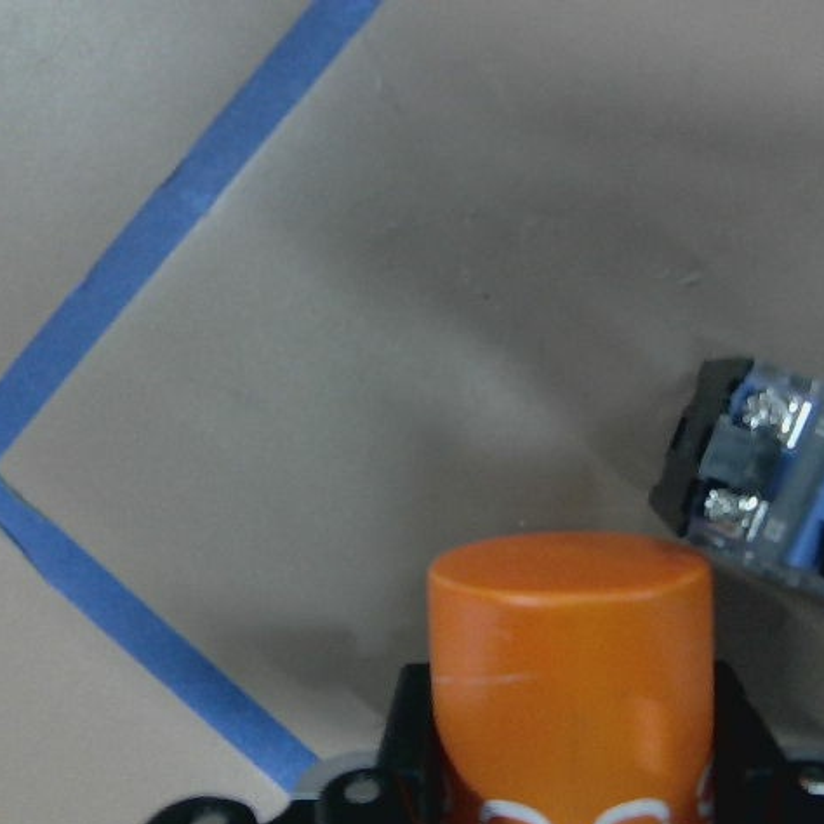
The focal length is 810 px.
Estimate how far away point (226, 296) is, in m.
0.157
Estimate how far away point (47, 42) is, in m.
0.155
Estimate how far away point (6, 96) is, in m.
0.156
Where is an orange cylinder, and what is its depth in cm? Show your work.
Pixel: (571, 638)
Opposite edges: (433, 683), (711, 683)
Size in pixels = 711 − 433 = 278 px
Real size ≈ 4.3 cm
Depth = focal length × real size / size in pixels = 810 × 4.3 / 278 = 12.5 cm
